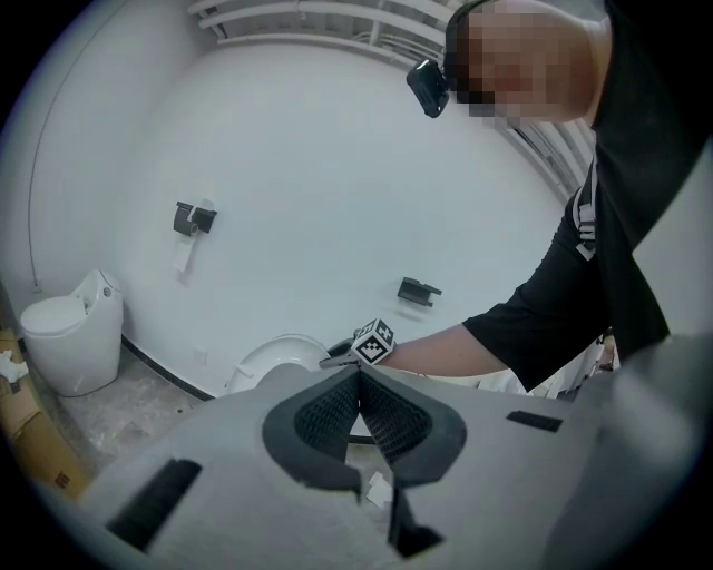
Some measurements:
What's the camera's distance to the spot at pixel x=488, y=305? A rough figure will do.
About 89cm.
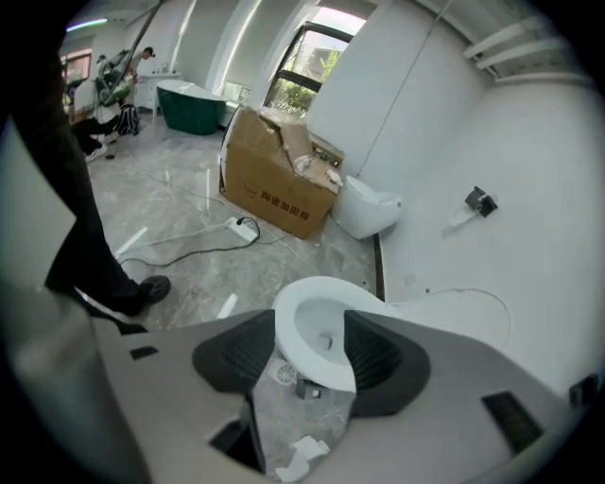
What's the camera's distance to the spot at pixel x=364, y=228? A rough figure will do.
About 135cm.
